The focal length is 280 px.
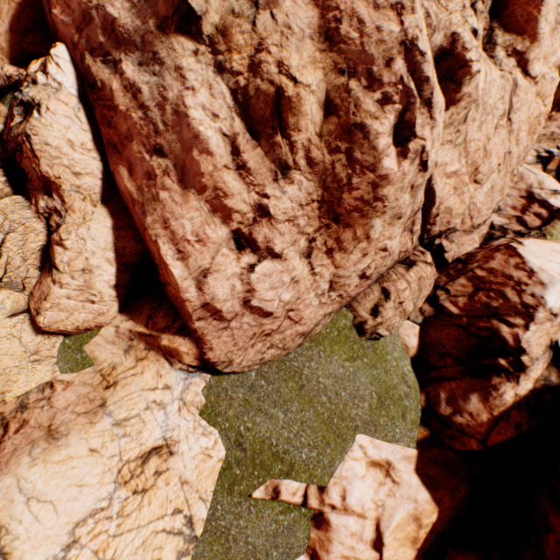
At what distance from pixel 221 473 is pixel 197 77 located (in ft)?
25.3

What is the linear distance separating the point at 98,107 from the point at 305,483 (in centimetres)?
883

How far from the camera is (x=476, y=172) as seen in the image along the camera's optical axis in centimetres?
768

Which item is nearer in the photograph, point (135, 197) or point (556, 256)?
point (135, 197)

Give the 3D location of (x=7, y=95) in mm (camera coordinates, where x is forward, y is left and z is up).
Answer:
(6039, 5879, 3973)

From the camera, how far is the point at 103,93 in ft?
16.7

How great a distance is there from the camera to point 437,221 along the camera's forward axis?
7402mm

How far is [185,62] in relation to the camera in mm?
4684

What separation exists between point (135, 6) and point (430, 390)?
10010 mm

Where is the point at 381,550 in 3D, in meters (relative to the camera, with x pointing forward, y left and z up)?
(6.03, -2.18, -5.83)

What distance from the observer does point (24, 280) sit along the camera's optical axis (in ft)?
18.8

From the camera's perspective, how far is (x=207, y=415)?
624 centimetres

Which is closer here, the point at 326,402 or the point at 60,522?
the point at 60,522

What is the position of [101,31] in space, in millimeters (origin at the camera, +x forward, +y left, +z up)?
(4988, 3172, 4419)

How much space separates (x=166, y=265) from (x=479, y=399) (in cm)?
751

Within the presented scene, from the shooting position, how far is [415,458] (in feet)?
21.8

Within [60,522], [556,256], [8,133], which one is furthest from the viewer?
[556,256]

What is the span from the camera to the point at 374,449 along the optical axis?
6438 millimetres

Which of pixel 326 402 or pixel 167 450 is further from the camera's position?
pixel 326 402

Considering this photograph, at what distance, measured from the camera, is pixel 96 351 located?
6082mm

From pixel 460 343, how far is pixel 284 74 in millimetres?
7091

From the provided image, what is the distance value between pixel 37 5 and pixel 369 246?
330 inches

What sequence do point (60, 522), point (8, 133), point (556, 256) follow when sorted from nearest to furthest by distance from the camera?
point (60, 522) → point (8, 133) → point (556, 256)
